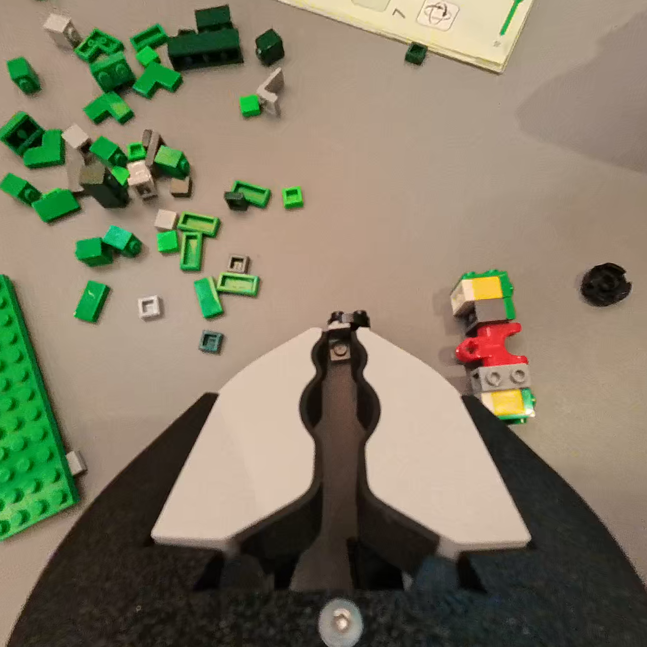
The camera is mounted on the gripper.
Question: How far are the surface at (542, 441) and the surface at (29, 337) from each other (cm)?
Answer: 19.9 cm.

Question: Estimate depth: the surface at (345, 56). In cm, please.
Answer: 18.6 cm.

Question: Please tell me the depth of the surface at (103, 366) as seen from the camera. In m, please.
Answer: 0.150 m.

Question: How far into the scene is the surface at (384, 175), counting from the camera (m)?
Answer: 0.167 m.

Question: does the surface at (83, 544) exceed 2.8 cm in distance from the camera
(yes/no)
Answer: Yes.

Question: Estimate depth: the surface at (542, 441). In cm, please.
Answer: 13.1 cm.

